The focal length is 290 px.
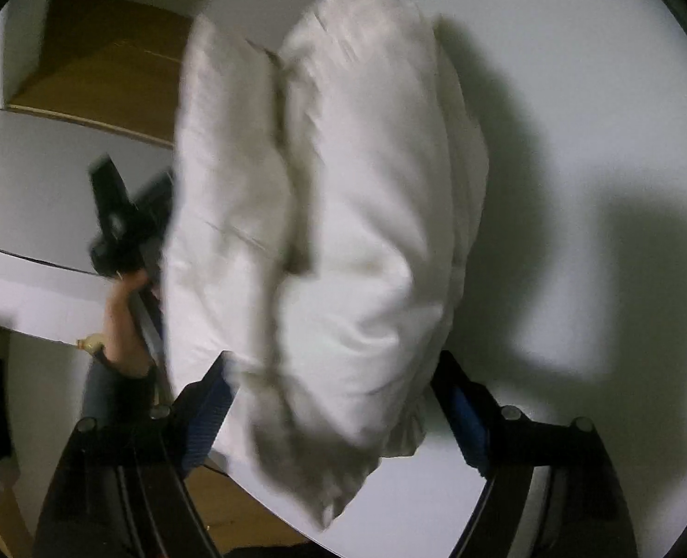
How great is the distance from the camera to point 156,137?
0.812m

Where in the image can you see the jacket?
[338,233]

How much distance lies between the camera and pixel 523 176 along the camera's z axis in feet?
0.283

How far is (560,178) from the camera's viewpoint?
0.240 ft

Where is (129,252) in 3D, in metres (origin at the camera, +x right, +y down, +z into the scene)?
(-0.188, -0.024, 0.199)

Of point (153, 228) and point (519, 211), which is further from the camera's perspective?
point (153, 228)

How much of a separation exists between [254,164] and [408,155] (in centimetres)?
6.4

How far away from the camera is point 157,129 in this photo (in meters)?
0.823

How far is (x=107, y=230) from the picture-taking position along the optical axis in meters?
0.187

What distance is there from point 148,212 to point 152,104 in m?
1.119

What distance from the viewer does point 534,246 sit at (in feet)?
0.271

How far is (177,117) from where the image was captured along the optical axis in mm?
902

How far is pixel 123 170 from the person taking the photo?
724 mm

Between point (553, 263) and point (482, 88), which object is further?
point (482, 88)

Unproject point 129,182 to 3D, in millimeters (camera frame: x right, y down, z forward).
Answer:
(-734, -335, 734)

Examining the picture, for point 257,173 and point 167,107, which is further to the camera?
point 167,107

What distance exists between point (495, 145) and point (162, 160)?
3.688 ft
